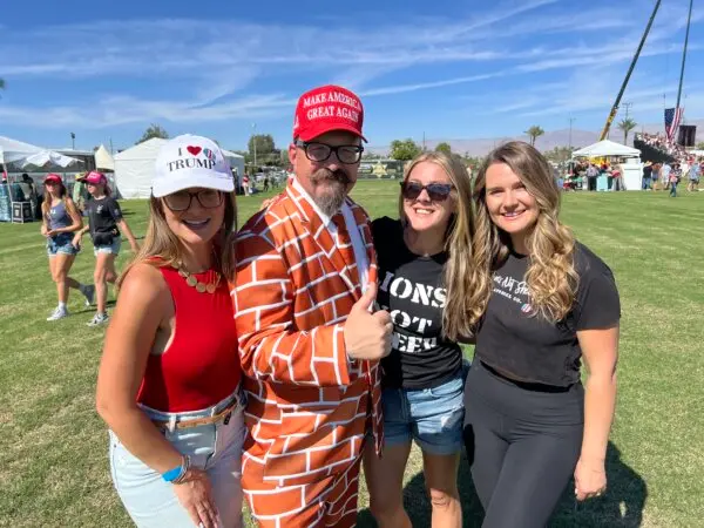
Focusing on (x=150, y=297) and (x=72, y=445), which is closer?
(x=150, y=297)

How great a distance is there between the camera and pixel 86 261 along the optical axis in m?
11.4

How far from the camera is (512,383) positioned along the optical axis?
7.36ft

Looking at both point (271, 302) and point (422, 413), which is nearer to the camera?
point (271, 302)

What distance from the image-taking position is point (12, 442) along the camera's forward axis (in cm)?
400

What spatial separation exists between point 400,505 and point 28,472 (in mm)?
2840

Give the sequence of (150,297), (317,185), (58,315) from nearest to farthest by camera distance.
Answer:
(150,297) → (317,185) → (58,315)

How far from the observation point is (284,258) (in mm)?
1714

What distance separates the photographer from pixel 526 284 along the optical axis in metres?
2.17

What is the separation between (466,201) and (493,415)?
3.44 feet

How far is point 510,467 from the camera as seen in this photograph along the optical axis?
2.18m

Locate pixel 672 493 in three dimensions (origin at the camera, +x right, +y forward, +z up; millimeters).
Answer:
(2107, 3203, -1506)

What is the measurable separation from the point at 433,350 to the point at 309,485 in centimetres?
90

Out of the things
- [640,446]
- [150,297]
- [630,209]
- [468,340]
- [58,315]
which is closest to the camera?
[150,297]

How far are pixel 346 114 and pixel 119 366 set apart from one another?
1.25 m

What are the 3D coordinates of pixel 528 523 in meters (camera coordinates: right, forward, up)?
(0.74, 2.04, -1.08)

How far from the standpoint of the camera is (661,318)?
645 centimetres

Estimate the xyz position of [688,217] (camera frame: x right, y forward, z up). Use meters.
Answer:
(11.15, 16.19, 1.54)

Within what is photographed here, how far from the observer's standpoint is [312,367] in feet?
5.03

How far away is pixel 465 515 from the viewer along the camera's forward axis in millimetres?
3105

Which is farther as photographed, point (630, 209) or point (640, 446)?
point (630, 209)

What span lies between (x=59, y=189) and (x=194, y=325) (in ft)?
22.4

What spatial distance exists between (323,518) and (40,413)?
368 centimetres
